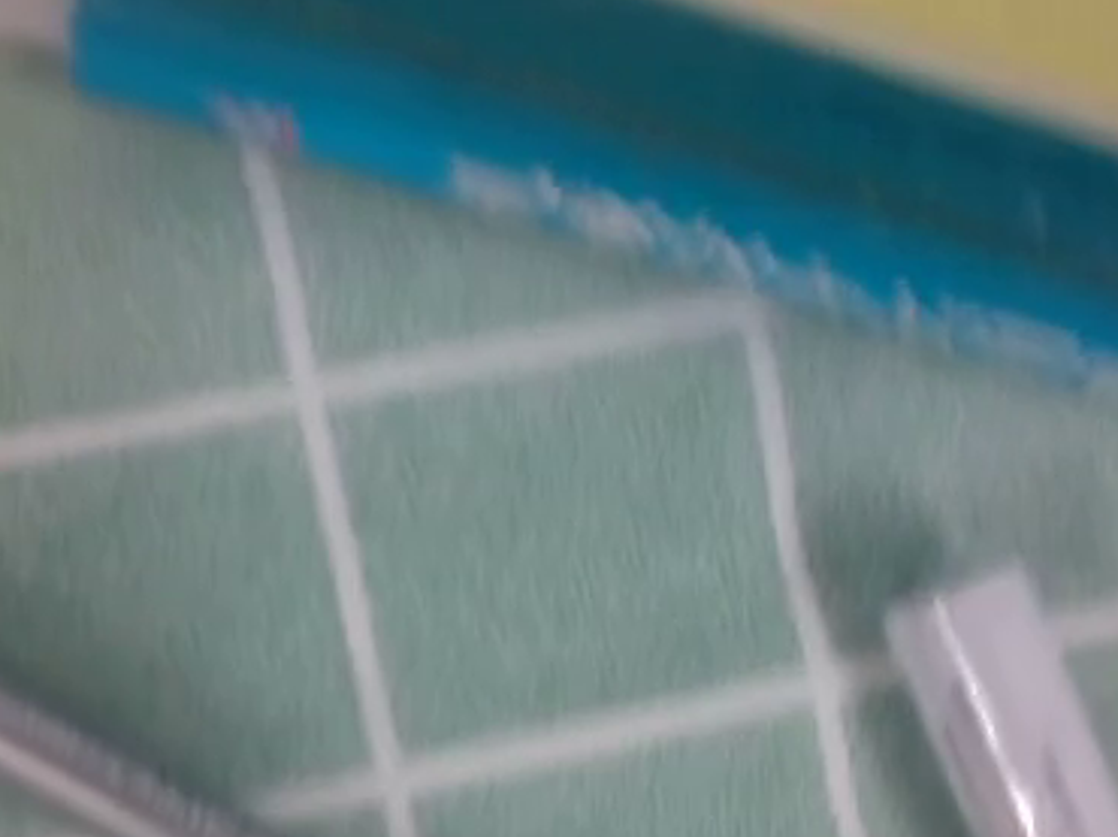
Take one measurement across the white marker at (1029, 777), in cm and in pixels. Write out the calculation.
True size ~ 1.8 cm
Edges: (959, 806), (1098, 749)
Size in the image = sqrt((1098 - 959)**2 + (806 - 749)**2) = 150 px
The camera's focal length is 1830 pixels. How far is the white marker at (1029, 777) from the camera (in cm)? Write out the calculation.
Depth = focal length * true size / size in the image = 1830 * 1.8 / 150 = 22.0 cm
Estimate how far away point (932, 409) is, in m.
0.221
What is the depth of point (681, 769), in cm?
21.2
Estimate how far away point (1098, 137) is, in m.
0.207
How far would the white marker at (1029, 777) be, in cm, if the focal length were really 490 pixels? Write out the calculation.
Depth = focal length * true size / size in the image = 490 * 1.8 / 150 = 5.9 cm
